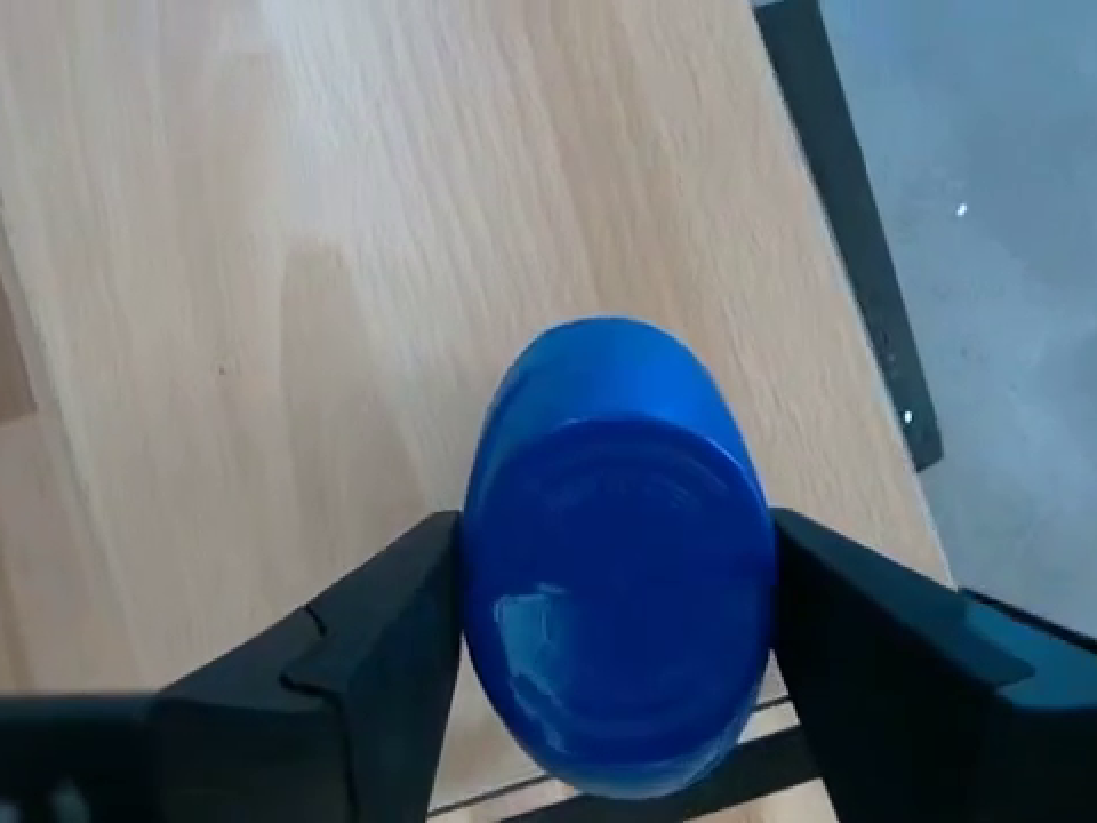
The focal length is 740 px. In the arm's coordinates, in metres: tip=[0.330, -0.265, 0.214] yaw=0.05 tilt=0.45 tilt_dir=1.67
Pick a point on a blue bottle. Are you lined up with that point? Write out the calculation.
Blue bottle: at (615, 556)
Spot straight below the gripper: (620, 538)
Error right in the image ≈ -0.003 m
Error up in the image ≈ 0.000 m
Image right, in the arm's axes = (cos(yaw), sin(yaw)) = (cos(0.05), sin(0.05)) = (0.999, 0.050)
Image up, in the arm's axes = (-sin(yaw), cos(yaw)) = (-0.050, 0.999)
Move = error right × image right + error up × image up = -0.003 × (0.999, 0.050) + 0.000 × (-0.050, 0.999) = (-0.003, 0.000) m
New position = tip + move = (0.330, -0.265) + (-0.003, 0.000) = (0.327, -0.265) m
Distance to move = √((-0.003)² + 0.000²) = 0.003 m
Lined up (within 0.02 m)? 0.003 < 0.02, so yes
